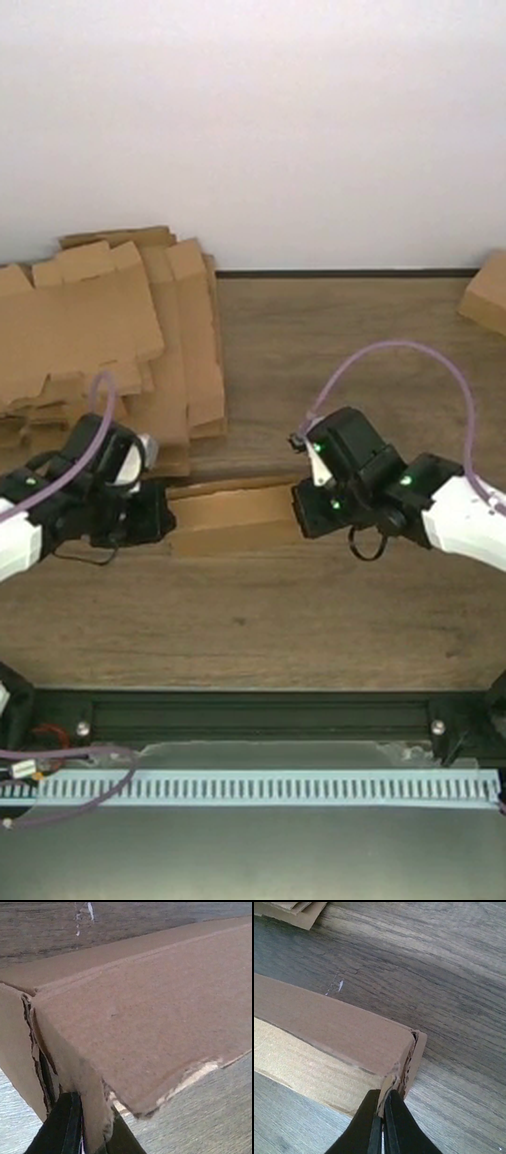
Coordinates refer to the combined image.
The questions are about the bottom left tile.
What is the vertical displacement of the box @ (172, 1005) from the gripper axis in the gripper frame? 3.1 cm up
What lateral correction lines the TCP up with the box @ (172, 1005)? 2.8 cm to the right
